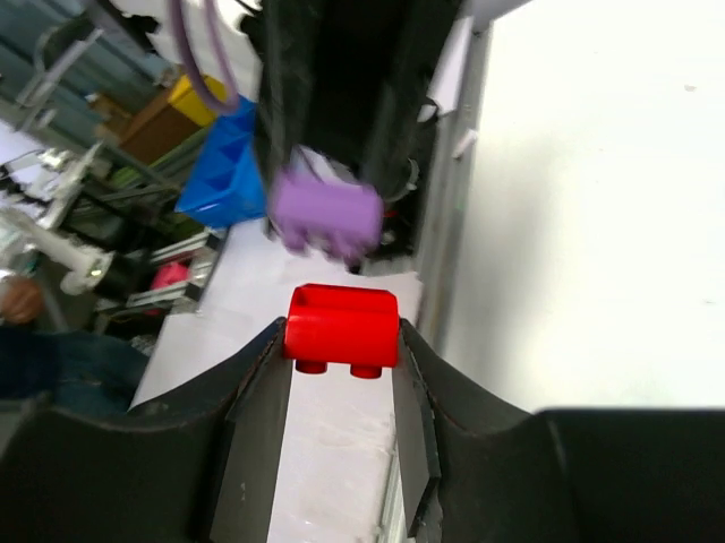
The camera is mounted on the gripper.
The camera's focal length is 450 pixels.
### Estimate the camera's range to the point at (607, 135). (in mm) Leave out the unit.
409

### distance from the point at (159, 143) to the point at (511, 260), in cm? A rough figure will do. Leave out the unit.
439

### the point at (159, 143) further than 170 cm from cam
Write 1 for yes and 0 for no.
1

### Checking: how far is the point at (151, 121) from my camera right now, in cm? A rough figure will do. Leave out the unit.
394

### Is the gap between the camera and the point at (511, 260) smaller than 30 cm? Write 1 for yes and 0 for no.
0

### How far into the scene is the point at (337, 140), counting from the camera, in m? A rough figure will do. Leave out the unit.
0.24

